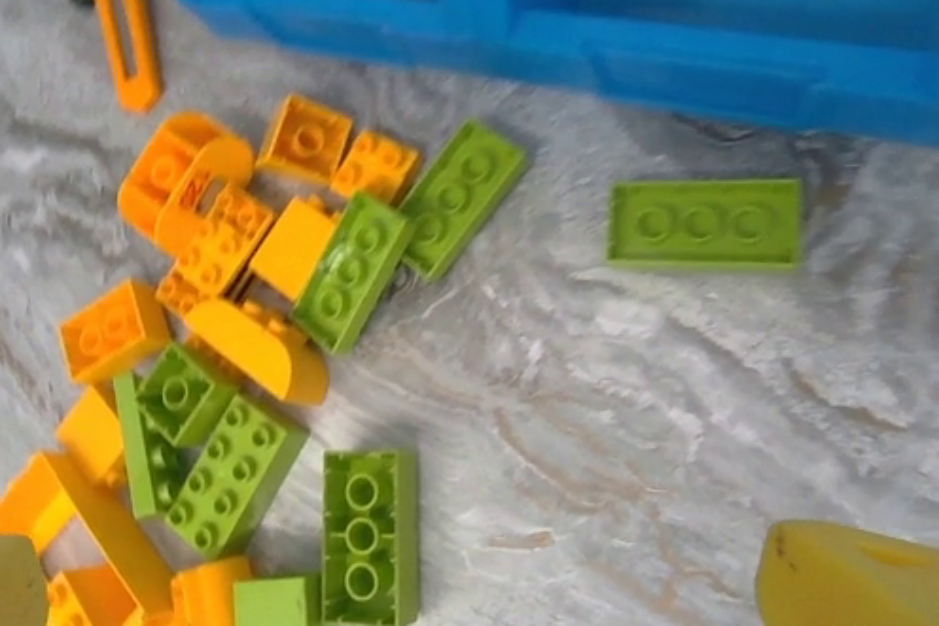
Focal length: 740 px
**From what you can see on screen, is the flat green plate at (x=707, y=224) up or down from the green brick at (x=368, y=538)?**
up

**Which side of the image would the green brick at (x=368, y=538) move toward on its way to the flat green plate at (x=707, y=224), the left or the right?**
right

